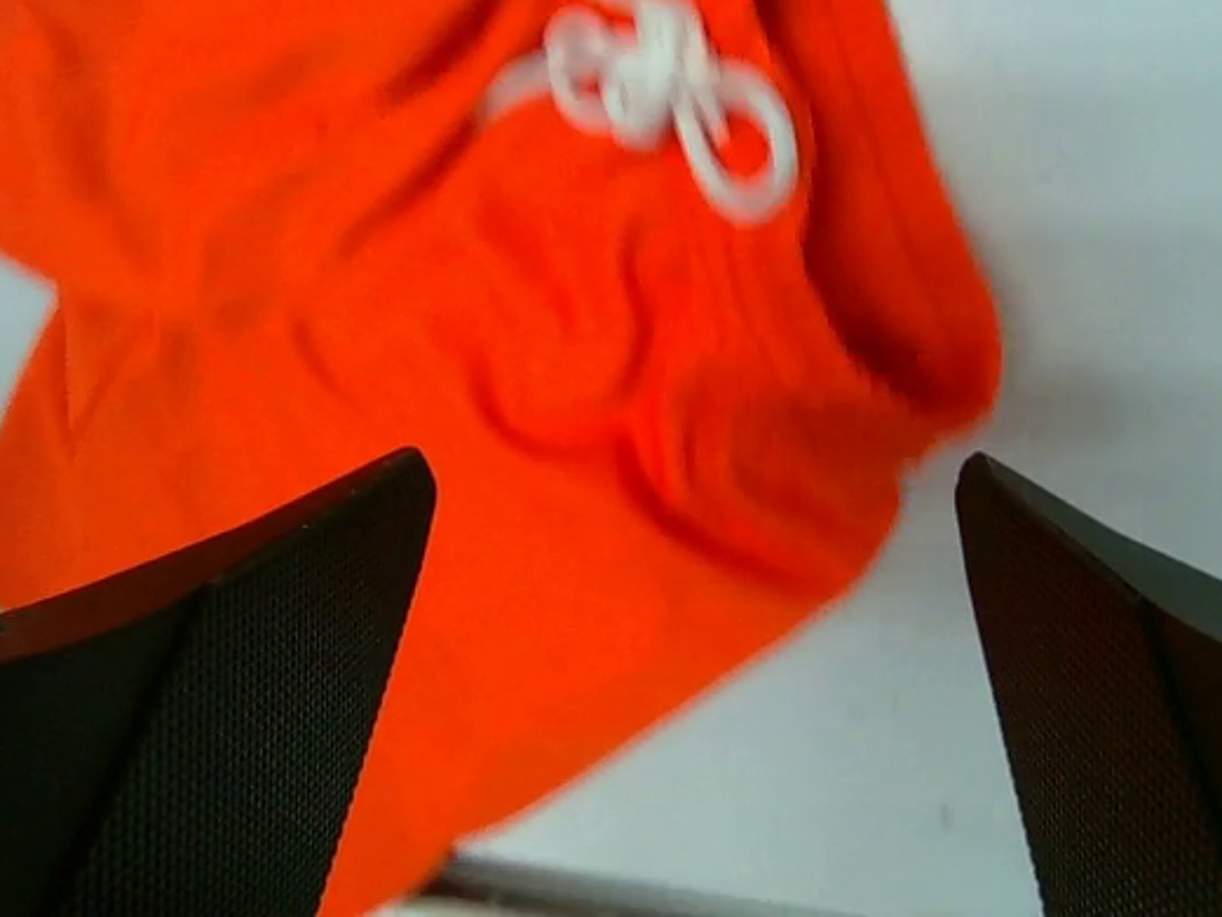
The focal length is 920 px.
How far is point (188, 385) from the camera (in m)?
0.342
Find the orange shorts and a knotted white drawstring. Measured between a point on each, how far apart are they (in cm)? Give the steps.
Orange shorts: at (477, 130), depth ≈ 28.7 cm
Knotted white drawstring: at (653, 73), depth ≈ 26.0 cm
Offset across the image ≈ 5.8 cm
Depth offset = 28.7 − 26.0 = 2.7 cm
Total distance = √(offset across the image² + depth offset²) = √(5.8² + 2.7²) = 6.4 cm
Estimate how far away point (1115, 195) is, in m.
0.250
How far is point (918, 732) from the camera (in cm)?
32.6
